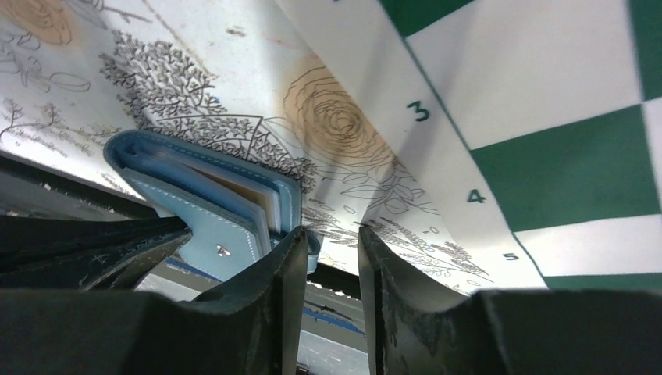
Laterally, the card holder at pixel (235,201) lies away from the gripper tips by 4 cm to the left.
